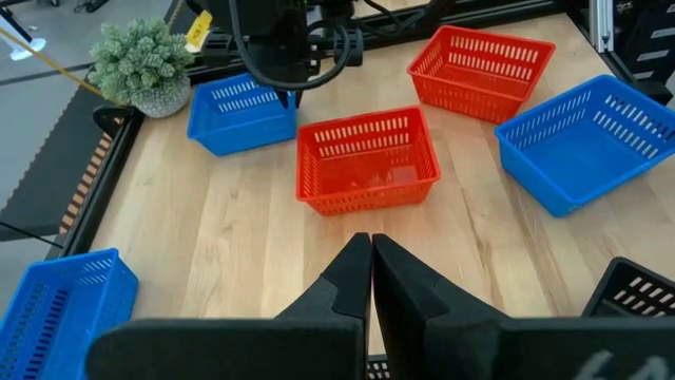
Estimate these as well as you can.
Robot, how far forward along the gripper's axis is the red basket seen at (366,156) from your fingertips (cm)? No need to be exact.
34 cm
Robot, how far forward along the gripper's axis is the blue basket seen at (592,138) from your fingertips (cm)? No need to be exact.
30 cm
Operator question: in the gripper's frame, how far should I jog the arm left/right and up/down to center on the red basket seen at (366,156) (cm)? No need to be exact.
right by 2 cm / down by 5 cm
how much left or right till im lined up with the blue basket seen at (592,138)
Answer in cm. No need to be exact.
right by 28 cm
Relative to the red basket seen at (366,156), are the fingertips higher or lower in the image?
lower
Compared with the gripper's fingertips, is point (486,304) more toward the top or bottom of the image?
bottom
